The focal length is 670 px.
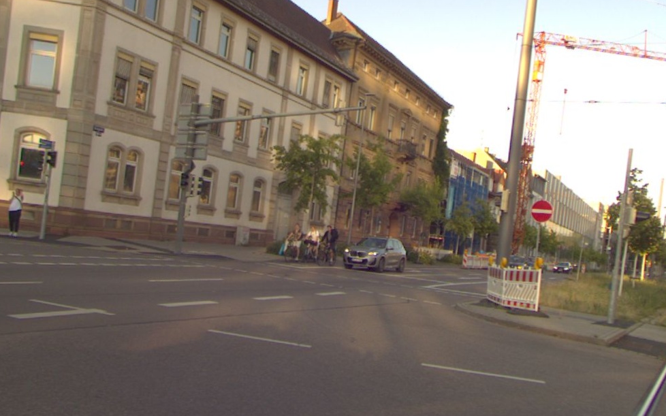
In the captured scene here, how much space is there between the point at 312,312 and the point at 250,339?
3912 mm

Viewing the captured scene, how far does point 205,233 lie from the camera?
1392 inches

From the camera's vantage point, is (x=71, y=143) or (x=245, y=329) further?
(x=71, y=143)

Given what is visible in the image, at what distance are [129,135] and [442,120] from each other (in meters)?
42.7

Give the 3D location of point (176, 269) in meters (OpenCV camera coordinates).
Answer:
(-4.58, 1.76, 19.60)

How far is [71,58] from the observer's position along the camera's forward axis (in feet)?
89.3

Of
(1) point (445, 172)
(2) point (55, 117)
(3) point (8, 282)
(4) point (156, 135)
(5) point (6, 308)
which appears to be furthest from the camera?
(1) point (445, 172)

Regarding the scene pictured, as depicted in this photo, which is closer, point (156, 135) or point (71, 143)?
point (71, 143)

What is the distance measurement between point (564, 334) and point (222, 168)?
2576 cm

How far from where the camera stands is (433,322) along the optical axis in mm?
13307

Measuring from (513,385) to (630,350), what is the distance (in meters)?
5.74

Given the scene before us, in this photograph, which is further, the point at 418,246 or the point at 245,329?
the point at 418,246

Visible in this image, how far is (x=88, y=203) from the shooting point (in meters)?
27.8

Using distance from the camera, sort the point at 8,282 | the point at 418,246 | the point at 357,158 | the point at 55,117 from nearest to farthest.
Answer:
the point at 8,282 < the point at 55,117 < the point at 357,158 < the point at 418,246

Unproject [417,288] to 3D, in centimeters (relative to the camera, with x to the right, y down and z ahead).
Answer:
(301, 277, 2394)

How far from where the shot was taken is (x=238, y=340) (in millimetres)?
8641

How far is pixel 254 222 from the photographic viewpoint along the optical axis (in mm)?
39192

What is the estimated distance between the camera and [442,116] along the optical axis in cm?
6714

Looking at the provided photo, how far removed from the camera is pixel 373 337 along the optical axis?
33.3 ft

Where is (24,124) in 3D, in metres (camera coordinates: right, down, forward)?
(-12.30, -3.20, 27.04)

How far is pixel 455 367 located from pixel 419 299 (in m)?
10.3

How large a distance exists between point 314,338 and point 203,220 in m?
26.3

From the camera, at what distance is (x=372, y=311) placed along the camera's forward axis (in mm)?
14224
